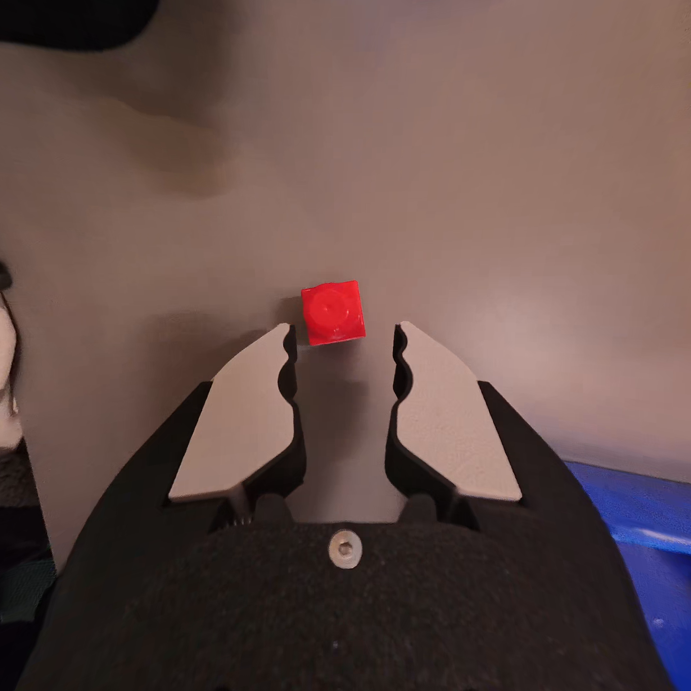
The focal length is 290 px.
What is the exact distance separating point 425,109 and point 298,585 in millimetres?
245

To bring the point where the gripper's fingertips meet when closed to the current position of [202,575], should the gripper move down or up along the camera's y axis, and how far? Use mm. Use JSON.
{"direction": "down", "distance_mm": 45}

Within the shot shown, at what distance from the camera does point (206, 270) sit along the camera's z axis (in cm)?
19.8

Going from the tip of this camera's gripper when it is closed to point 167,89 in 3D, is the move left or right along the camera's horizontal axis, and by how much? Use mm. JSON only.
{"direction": "left", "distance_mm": 120}

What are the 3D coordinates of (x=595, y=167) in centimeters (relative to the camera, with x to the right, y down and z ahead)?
(15.8, -11.2, 18.3)

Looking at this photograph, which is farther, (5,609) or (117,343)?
(5,609)

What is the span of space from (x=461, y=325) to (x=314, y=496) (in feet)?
0.50

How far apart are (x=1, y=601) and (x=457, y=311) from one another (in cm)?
43.0

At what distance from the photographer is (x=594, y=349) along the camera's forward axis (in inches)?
7.34

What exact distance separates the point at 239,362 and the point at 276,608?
71 mm

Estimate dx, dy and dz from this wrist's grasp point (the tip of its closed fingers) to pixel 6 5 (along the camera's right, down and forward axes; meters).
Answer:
(-0.214, -0.206, 0.039)

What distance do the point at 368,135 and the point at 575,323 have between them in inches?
7.14

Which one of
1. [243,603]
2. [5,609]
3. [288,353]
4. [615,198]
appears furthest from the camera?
[5,609]

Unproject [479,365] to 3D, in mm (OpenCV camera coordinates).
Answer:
(88, 13, 191)

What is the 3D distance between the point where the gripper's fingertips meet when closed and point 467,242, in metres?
0.11

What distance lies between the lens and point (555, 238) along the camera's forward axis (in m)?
0.19

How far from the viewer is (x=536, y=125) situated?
18.4cm

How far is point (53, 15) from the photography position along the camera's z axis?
0.601 ft

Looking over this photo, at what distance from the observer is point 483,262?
18.9 centimetres

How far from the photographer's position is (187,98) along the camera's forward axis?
195 mm

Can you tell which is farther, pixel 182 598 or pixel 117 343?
pixel 117 343

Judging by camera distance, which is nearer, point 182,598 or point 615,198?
point 182,598

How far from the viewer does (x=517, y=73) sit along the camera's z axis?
184mm

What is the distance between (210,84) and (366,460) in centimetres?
27.3

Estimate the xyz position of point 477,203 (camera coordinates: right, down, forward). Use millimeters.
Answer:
(86, -92, 188)

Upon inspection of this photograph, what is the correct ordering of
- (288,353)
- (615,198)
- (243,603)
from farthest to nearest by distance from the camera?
(615,198)
(288,353)
(243,603)

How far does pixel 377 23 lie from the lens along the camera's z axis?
0.19 m
